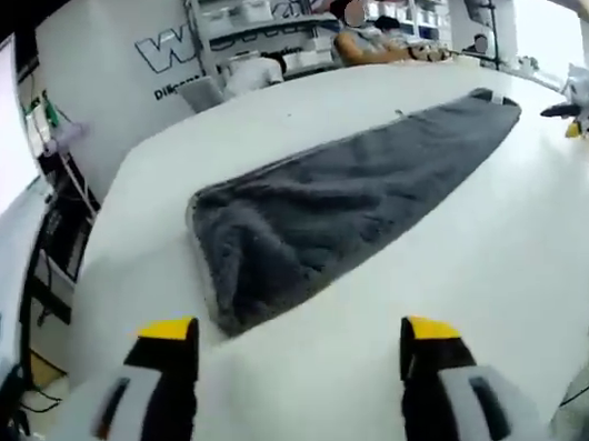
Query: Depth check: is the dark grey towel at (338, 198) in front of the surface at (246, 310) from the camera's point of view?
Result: nope
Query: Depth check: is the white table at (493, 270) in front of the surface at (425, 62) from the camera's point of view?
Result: yep
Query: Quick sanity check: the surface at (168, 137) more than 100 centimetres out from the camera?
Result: nope
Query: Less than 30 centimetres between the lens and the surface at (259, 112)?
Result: nope
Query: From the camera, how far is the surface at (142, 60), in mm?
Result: about 1589 millimetres
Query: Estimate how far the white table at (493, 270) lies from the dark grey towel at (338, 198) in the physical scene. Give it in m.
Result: about 0.146 metres
